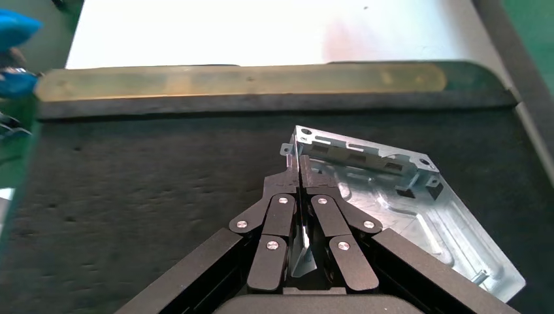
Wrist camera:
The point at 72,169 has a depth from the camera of 25.6 centimeters.
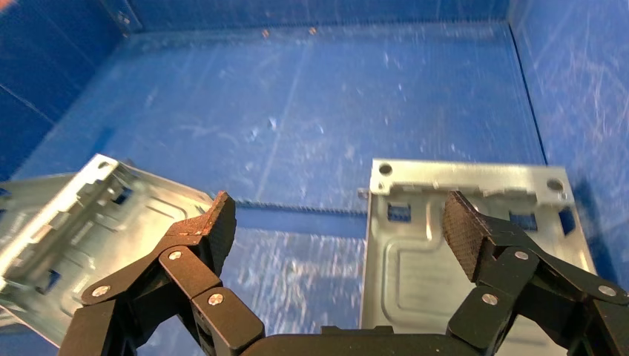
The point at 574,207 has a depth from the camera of 17.0 centimeters.
